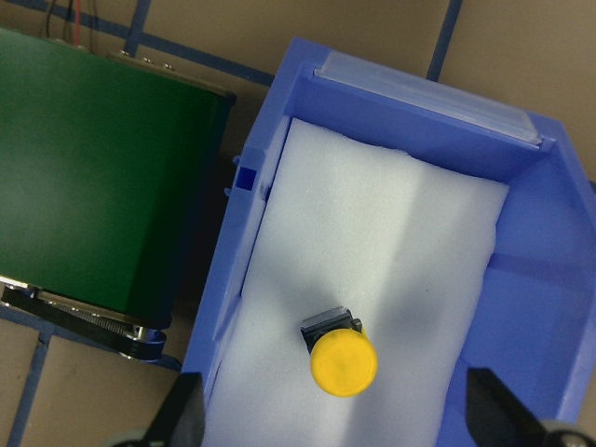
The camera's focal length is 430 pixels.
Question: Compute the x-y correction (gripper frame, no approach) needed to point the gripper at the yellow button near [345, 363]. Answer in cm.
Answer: 1.5 right, then 3.5 down

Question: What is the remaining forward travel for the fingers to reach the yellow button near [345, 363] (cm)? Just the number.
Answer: 9.8

